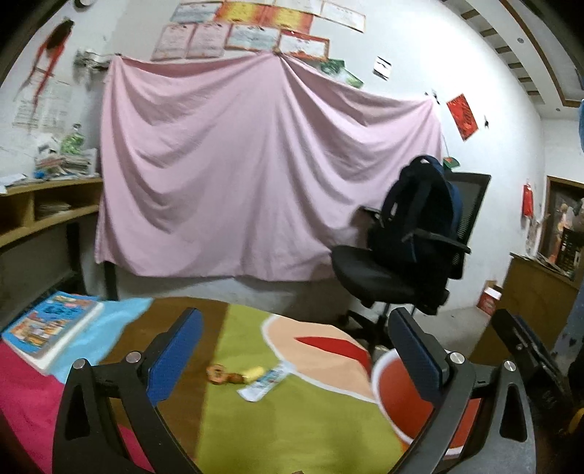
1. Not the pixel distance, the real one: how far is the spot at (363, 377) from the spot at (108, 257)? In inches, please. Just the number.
45.9
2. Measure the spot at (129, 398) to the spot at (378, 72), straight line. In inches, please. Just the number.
58.2
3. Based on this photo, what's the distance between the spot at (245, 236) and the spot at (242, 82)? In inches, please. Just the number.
29.9
